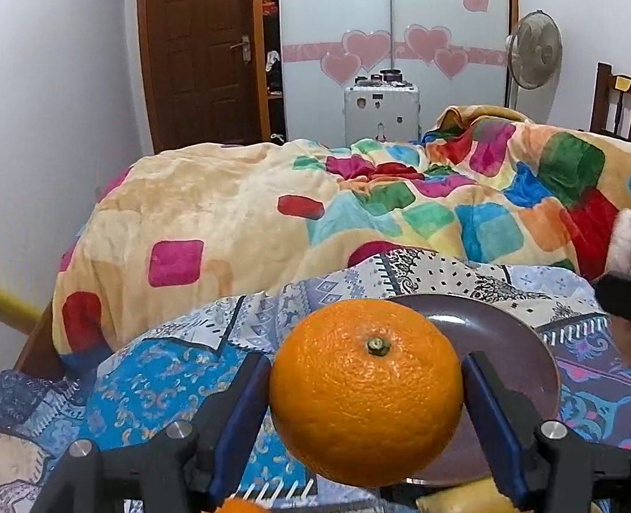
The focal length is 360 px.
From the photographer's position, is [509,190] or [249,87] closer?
[509,190]

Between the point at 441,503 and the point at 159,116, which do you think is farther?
the point at 159,116

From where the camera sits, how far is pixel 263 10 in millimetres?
1621

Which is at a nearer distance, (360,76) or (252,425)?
(252,425)

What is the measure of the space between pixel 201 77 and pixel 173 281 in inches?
87.93

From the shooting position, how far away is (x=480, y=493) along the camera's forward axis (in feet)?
0.482

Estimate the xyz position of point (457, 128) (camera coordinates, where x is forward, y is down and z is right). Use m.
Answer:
(1.026, -0.405, 0.433)

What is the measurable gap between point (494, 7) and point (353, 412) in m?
2.377

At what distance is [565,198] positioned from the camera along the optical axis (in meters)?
0.588

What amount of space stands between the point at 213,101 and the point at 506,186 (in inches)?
86.00

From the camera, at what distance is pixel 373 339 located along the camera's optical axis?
4.01 inches

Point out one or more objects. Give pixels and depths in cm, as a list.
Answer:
- patterned blue cloth (143,392): 28.0 cm
- bright patchwork quilt (426,215): 58.0 cm
- dark plate (515,351): 25.7 cm

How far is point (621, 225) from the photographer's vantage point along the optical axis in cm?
11.5

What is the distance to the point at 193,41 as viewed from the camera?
6.886 ft

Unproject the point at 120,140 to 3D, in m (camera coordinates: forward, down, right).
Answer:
(2.088, -0.766, -1.323)

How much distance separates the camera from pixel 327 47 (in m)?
1.741

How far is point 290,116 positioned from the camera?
1915 millimetres

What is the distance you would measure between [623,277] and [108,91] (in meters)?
2.527
